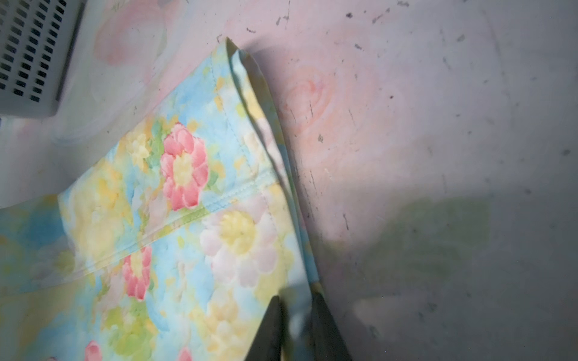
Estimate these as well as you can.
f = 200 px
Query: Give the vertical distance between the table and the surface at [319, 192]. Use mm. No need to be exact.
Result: ~0 mm
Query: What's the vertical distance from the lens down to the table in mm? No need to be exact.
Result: ~101 mm
